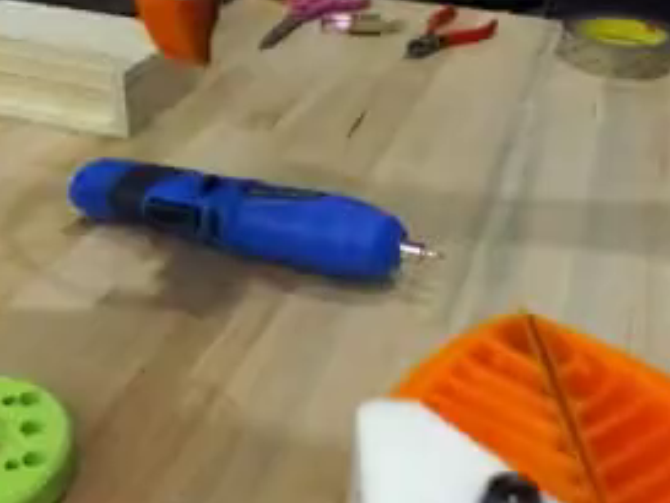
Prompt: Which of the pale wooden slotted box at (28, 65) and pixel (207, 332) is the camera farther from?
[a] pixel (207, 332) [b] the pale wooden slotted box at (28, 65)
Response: [b]

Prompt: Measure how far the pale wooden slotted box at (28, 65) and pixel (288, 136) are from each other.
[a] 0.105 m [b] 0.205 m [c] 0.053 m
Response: [b]

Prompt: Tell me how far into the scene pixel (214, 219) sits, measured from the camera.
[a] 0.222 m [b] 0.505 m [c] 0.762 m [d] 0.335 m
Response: [b]

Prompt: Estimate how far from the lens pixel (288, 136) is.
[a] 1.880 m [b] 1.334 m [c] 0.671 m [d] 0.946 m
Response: [c]

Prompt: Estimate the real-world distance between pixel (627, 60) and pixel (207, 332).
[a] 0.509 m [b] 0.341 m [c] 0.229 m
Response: [a]

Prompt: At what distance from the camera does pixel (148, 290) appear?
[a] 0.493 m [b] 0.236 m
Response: [a]

